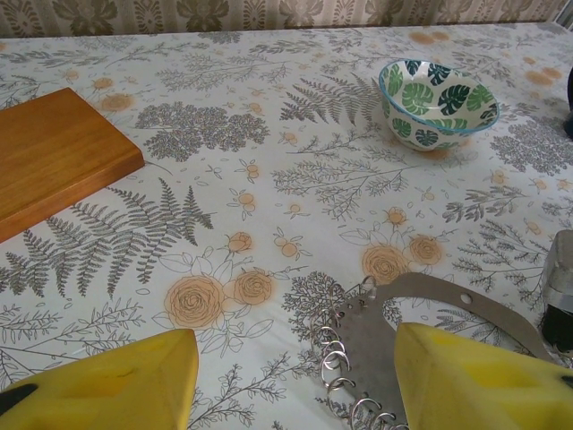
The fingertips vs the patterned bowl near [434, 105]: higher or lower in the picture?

Lower.

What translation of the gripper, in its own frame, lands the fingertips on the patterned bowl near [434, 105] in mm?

Right 163 mm; up 12 mm; forward 343 mm.

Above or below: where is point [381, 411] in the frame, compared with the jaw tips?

Below.

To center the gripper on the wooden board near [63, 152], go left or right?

Left.

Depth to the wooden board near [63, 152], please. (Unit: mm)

About 284 mm.

